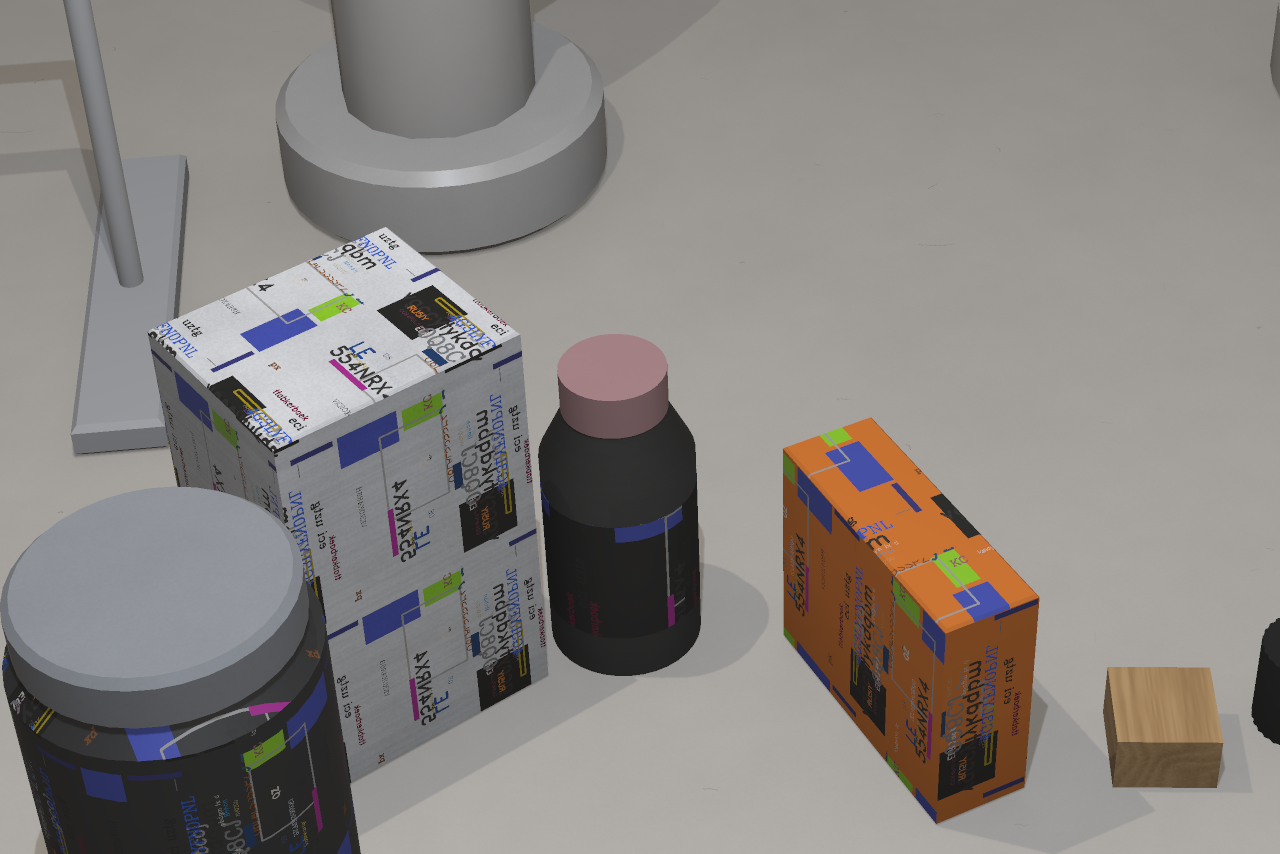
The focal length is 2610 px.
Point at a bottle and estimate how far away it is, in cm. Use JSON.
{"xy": [620, 511], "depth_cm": 71.5}
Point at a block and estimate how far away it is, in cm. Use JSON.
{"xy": [1162, 727], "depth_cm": 70.6}
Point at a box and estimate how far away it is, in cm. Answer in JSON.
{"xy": [908, 618], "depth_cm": 67.8}
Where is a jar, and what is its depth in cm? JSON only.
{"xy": [175, 682], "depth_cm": 55.0}
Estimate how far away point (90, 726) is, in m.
0.561
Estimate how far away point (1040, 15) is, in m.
1.036
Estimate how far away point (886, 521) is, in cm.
69.3
